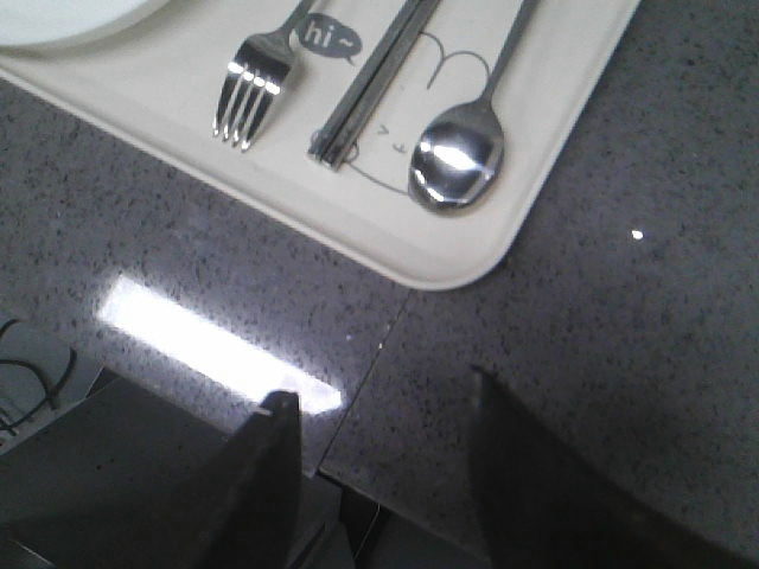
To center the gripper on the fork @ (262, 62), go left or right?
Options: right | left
left
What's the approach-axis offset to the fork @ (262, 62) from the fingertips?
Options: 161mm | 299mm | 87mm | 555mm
161mm
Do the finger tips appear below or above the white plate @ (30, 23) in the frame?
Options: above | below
below
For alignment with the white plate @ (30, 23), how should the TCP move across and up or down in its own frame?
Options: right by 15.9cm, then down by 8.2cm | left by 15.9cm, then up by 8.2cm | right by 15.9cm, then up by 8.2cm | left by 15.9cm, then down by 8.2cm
left by 15.9cm, then up by 8.2cm
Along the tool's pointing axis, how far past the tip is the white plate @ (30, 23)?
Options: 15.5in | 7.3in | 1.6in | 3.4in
7.3in
